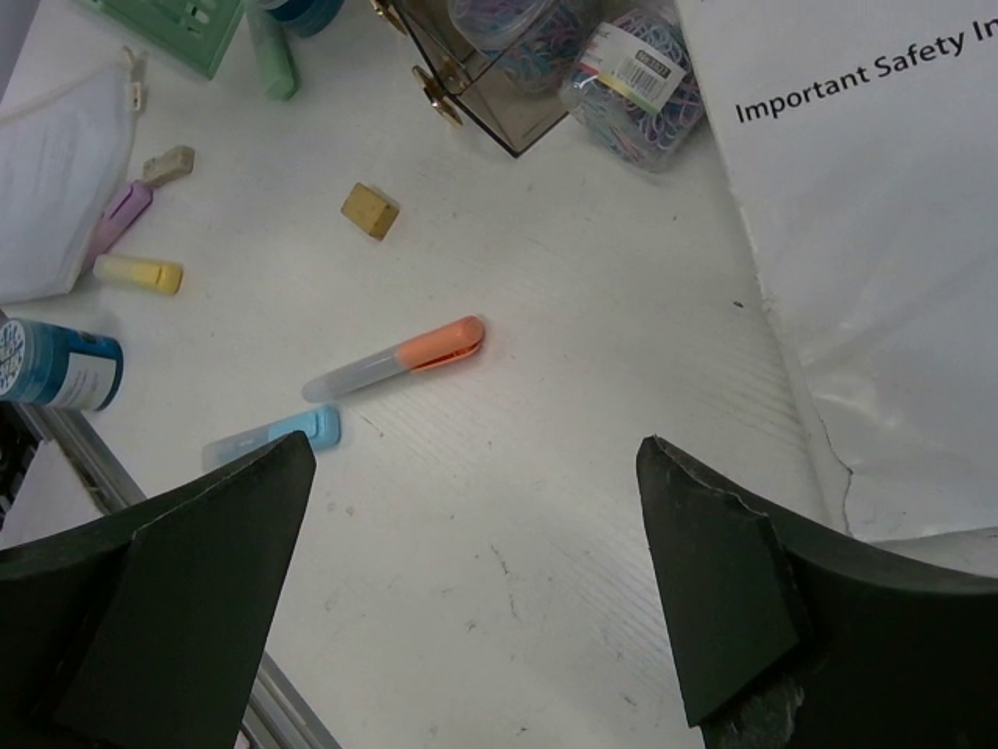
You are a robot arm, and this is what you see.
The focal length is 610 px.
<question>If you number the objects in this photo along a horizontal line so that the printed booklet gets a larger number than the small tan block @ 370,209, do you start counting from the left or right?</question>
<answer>left</answer>
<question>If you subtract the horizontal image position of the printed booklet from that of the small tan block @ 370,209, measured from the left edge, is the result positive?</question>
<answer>no</answer>
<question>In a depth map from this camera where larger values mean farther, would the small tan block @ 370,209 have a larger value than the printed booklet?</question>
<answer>yes</answer>
